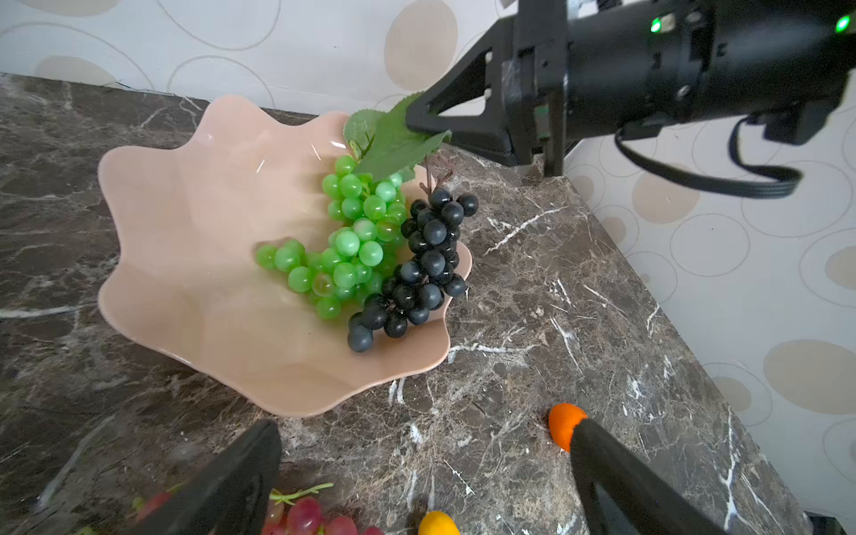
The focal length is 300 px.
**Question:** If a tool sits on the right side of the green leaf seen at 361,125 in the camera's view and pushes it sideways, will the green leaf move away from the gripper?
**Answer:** yes

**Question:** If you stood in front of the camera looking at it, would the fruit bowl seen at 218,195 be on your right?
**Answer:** yes

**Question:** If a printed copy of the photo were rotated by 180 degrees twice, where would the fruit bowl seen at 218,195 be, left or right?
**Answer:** left

